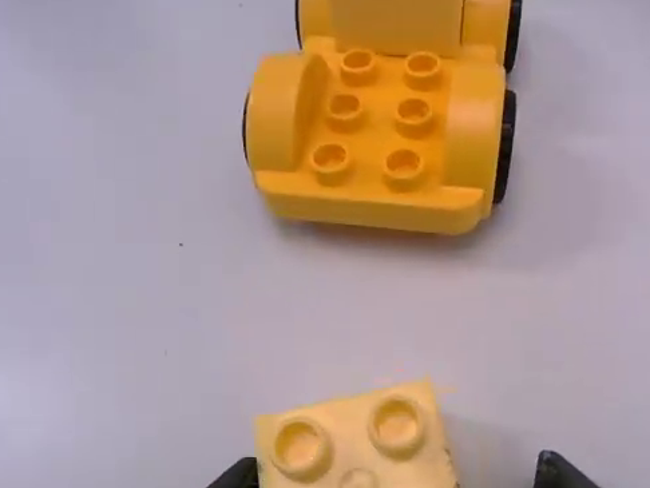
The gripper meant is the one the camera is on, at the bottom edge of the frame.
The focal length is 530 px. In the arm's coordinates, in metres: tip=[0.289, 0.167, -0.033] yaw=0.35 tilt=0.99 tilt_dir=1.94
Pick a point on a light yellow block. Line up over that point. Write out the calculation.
Light yellow block: pixel (388, 8)
Where the gripper would land: (398, 484)
Error right in the image ≈ 0.000 m
Error up in the image ≈ 0.101 m
Image right, in the arm's axes = (cos(yaw), sin(yaw)) = (cos(0.35), sin(0.35)) = (0.939, 0.343)
Image up, in the arm's axes = (-sin(yaw), cos(yaw)) = (-0.343, 0.939)
Move = error right × image right + error up × image up = 0.000 × (0.939, 0.343) + 0.101 × (-0.343, 0.939) = (-0.035, 0.095) m
New position = tip + move = (0.289, 0.167) + (-0.035, 0.095) = (0.254, 0.262) m
Distance to move = √((-0.035)² + 0.095²) = 0.101 m
Lined up before the move (within 0.02 m)? 0.101 ≥ 0.02, so no
